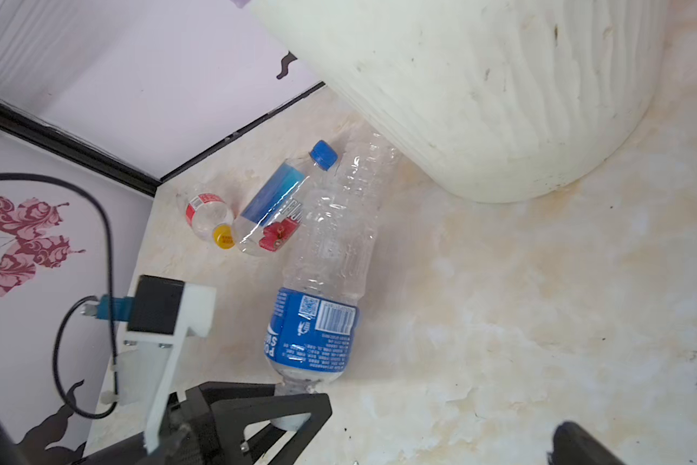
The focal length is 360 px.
Which side of the image centre has room free of the yellow cap at pixel (x=221, y=236), right or left? -> right
After a pan to centre the yellow cap at pixel (x=221, y=236) that goes twice as far as needed, on which side of centre does the yellow cap at pixel (x=221, y=236) end up, left or right? -> right
